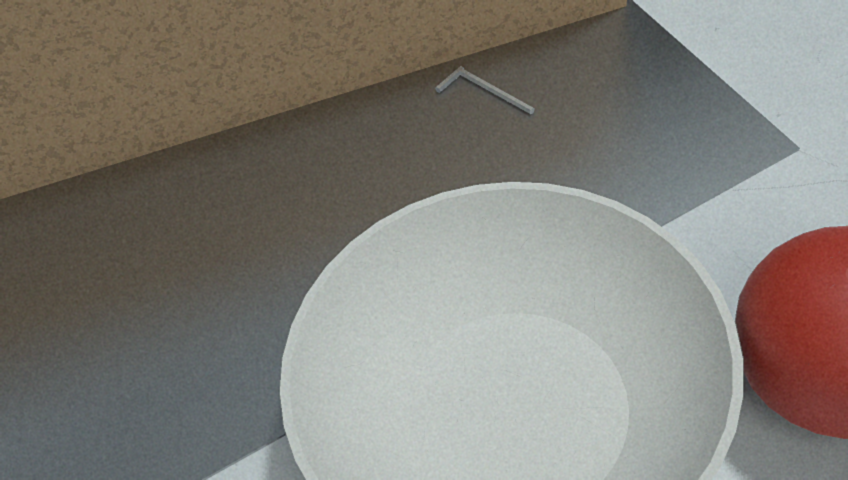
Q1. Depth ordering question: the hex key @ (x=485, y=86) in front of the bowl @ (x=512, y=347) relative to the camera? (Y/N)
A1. N

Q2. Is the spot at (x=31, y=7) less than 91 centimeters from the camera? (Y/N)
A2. Y

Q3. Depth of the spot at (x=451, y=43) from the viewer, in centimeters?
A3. It's roughly 46.2 centimeters from the lens.

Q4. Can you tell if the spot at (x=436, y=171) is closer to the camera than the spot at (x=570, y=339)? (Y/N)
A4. N

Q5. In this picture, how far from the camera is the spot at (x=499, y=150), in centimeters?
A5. Roughly 43.4 centimeters.

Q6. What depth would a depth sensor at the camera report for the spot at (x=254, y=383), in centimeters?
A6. 38.3 centimeters from the camera.

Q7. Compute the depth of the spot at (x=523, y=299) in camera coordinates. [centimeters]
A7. I'd estimate 38.2 centimeters.

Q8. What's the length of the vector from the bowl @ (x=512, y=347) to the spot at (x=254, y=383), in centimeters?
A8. Looks like 9.1 centimeters.

